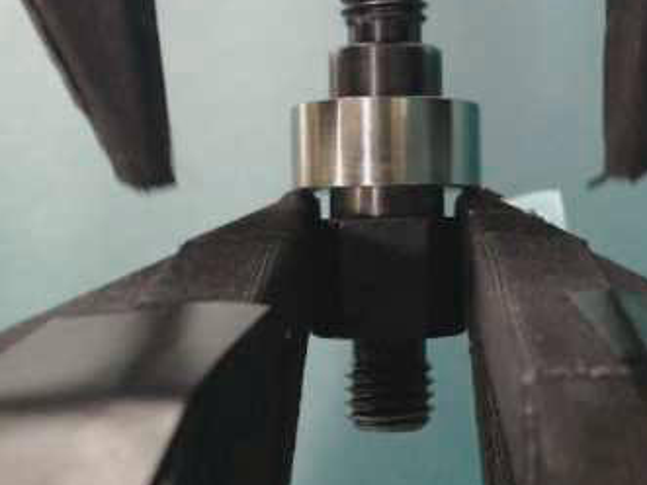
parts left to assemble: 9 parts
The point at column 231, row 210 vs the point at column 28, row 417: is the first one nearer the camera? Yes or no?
No

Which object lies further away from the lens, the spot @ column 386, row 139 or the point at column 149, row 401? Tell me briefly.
Looks like the spot @ column 386, row 139.

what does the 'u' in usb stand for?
universal

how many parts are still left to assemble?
9 parts

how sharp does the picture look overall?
it's a bit soft and low-res, though the metal part is still easy to make out.

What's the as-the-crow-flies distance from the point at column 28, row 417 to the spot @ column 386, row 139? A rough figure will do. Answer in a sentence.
It's about 88 millimeters.

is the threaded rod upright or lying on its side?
it's upright, with its threaded end pointing down in the picture.

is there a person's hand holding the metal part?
no, there's no hand in view, just dark gripper-like jaws around it.

